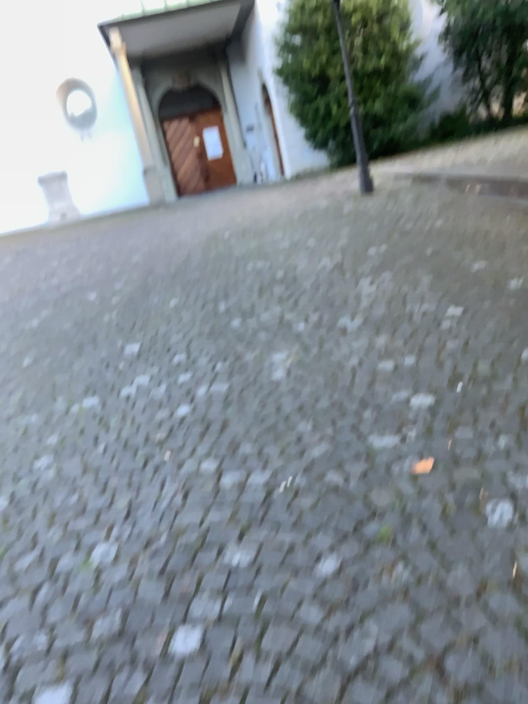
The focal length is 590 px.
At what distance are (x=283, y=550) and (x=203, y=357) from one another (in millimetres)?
2020

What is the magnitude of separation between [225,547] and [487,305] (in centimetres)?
234

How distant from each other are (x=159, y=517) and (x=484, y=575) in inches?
45.7

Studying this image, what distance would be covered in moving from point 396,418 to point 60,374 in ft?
8.15

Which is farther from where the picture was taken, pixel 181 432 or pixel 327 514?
pixel 181 432

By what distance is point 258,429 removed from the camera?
2713 mm

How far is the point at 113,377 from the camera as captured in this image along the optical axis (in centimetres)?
378

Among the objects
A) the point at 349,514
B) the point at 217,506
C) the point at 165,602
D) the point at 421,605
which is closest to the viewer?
the point at 421,605

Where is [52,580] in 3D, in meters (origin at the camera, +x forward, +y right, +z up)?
(2.00, -0.72, -0.80)

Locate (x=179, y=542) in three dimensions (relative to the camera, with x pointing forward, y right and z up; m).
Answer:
(2.05, -0.29, -0.69)

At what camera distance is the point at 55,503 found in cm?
246

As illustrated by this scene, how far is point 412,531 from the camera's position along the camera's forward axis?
72.6 inches

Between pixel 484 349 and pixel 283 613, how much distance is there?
1.83m

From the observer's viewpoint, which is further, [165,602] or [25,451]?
[25,451]

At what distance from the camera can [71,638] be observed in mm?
1738

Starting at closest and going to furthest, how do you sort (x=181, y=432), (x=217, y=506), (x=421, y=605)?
(x=421, y=605) < (x=217, y=506) < (x=181, y=432)

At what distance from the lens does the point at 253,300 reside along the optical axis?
475 cm

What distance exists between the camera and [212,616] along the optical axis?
170 cm

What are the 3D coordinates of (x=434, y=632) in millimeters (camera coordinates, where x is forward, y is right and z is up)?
(1489, 435, -730)

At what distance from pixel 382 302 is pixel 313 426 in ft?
5.30

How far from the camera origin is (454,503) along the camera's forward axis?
1.93 meters

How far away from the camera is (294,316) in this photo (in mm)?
4125

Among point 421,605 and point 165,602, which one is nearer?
point 421,605
